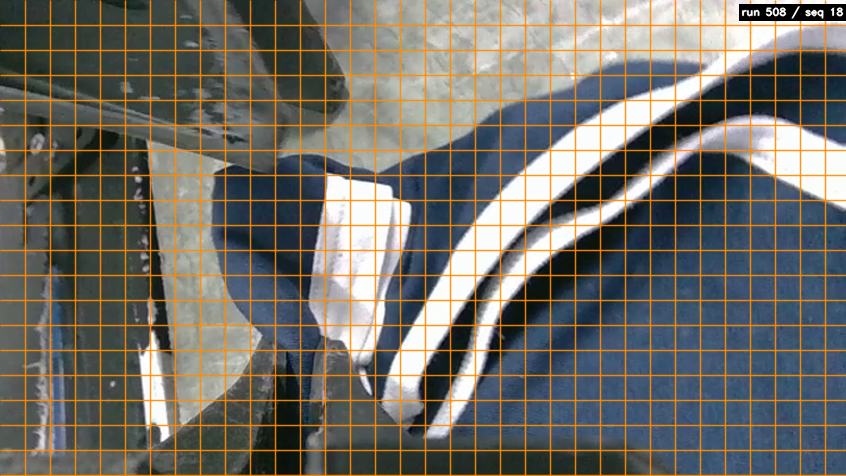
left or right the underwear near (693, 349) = right
